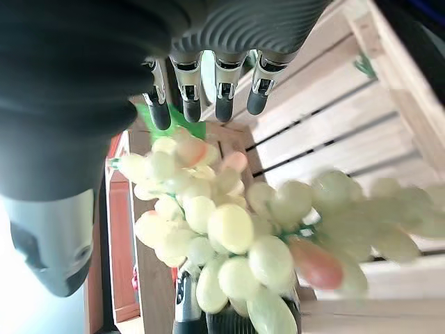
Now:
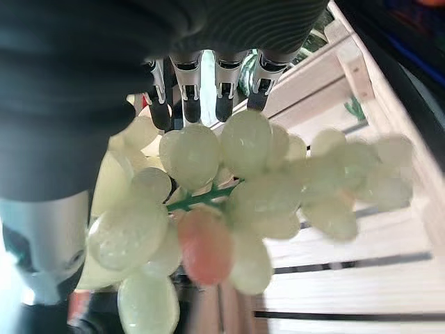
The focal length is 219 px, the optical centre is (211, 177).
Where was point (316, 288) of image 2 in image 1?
hidden
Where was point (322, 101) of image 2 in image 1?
[331, 61]
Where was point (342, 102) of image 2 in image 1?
[351, 60]
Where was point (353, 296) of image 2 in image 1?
hidden
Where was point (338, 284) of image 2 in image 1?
hidden
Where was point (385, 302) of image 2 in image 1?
hidden
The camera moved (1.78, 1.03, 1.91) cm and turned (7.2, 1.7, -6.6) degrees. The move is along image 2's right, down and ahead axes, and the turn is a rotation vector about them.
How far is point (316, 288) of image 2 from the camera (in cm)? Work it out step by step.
In image 1: hidden, so can't triangulate
Estimated depth ≈ 40.1 cm
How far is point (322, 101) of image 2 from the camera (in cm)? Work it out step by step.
In image 1: (331, 61)
Lens distortion: small
Corrected for the turn = (331, 61) rotated by (-7.2, -1.7, 6.6) degrees = (327, 109)
Disparity in y = 109 − 101 = 8 px, too small to triangulate
Estimated depth ≈ 42.8 cm
